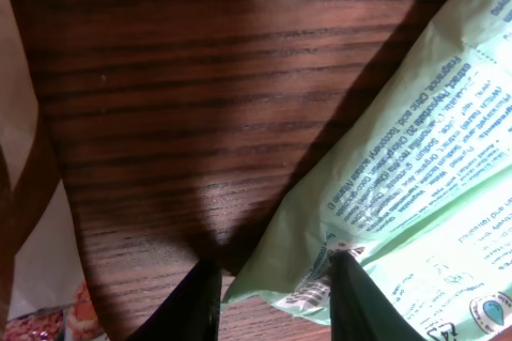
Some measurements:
For alignment with the green packet, is a rightward move of the end effector required? Yes or no? -> Yes.
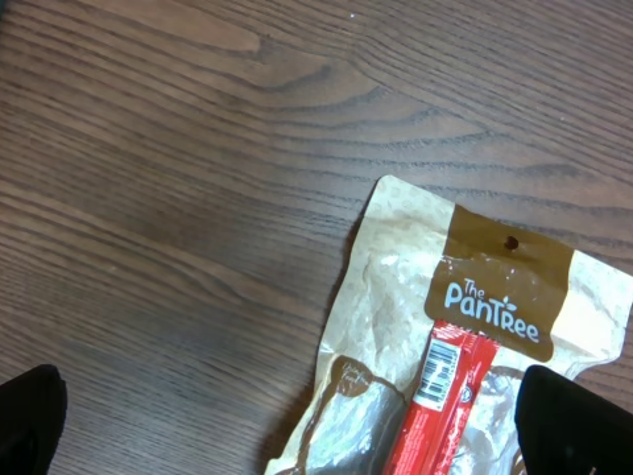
For alignment with the barcode, is a rightward move of the end effector required? Yes or no? -> Yes.
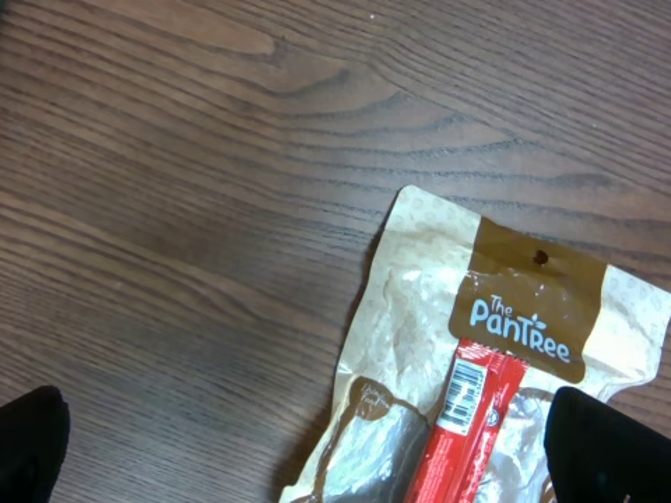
For alignment with the barcode, is a rightward move of the end effector required? Yes or no? -> Yes.
